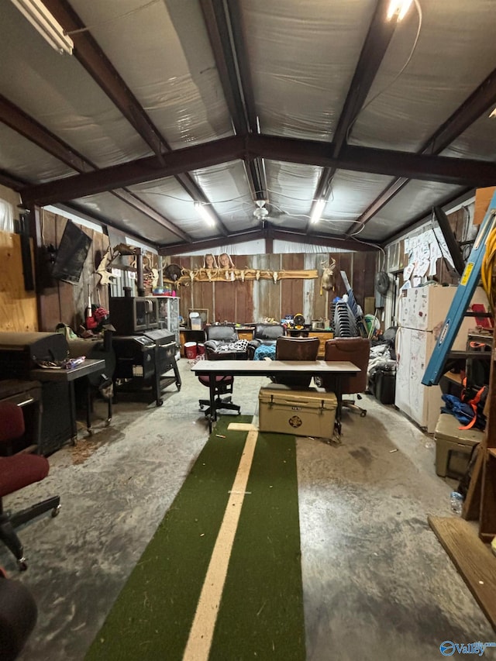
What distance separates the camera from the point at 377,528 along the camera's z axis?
194 centimetres

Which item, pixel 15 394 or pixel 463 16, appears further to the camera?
pixel 15 394

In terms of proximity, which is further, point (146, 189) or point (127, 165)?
point (146, 189)

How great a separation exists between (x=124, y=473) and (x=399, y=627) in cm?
215

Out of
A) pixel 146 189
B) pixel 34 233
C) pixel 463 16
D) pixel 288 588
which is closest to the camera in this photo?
pixel 288 588

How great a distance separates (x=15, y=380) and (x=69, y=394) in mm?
597

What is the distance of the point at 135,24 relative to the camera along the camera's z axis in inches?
79.4

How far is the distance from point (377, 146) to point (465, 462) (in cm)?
337

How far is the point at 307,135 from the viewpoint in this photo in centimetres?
352

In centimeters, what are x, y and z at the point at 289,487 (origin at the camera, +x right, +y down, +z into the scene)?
(33, 126, 235)

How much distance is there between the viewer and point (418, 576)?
5.28 feet

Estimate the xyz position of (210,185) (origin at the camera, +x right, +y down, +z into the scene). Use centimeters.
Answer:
(-63, -242, 491)

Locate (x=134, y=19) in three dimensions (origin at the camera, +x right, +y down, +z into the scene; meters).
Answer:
(-0.76, -2.09, 1.98)

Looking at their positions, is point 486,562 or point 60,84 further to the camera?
point 60,84

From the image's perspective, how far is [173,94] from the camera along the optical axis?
2.75 metres

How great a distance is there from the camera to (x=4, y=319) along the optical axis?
339cm

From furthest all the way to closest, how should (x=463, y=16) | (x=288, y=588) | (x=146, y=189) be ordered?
(x=146, y=189) > (x=463, y=16) > (x=288, y=588)

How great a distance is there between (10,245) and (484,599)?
5.03m

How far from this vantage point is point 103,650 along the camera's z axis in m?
1.26

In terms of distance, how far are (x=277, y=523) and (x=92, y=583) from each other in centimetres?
110

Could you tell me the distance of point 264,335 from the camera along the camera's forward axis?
24.6 feet

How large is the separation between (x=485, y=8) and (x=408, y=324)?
109 inches

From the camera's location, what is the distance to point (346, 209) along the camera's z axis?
5.59 m
